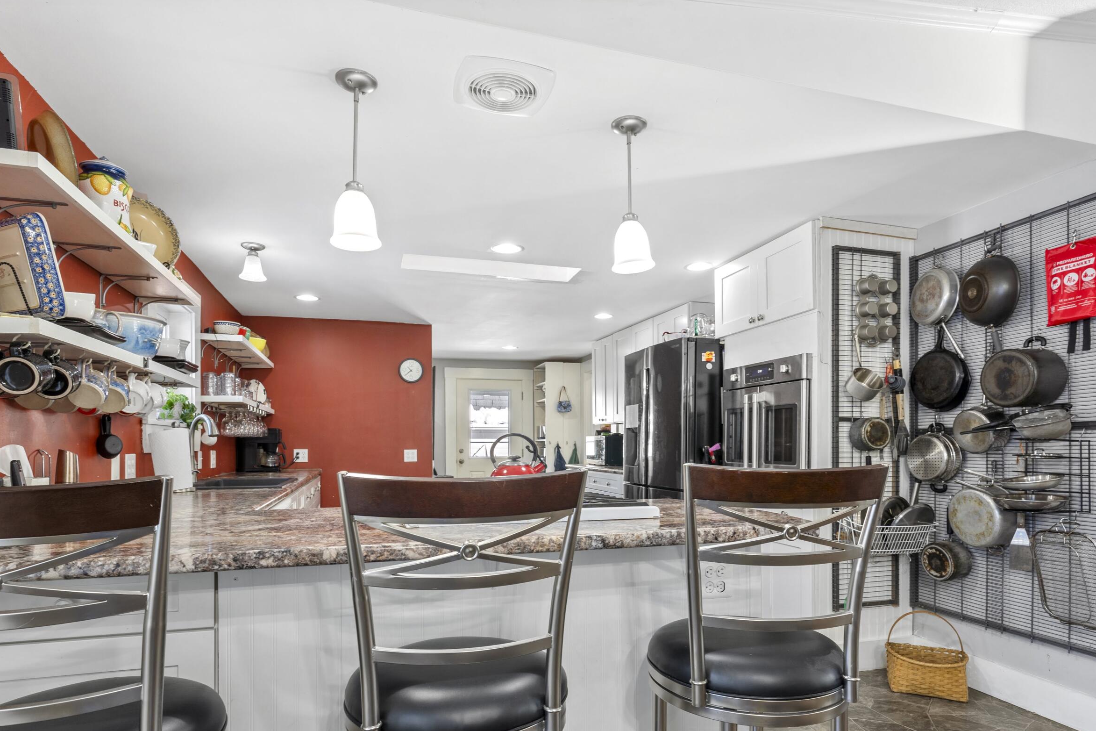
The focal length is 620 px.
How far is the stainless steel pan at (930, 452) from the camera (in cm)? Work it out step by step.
Edge pixels: (910, 473), (954, 440)
Actual span ≈ 26.9 cm
Apparent span = √((954 - 910)² + (473 - 440)²) = 55 px
Depth = focal length × actual span / apparent span = 620 × 26.9 / 55 = 303.2 cm
